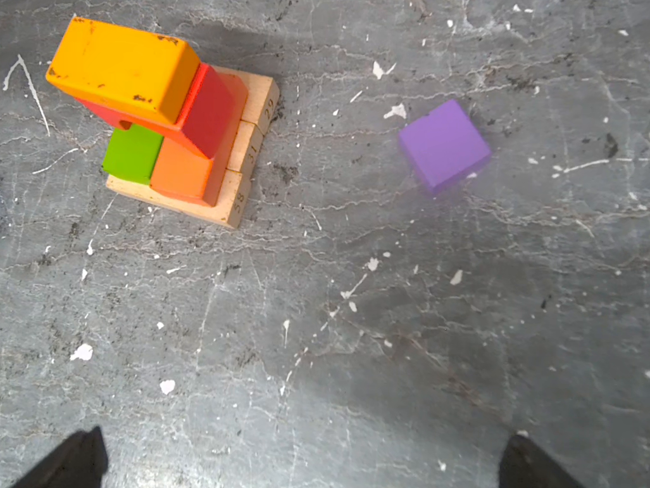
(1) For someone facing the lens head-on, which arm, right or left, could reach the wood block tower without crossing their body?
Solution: right
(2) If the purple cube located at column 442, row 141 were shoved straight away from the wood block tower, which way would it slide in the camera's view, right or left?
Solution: right
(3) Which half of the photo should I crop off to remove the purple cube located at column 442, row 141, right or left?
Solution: right
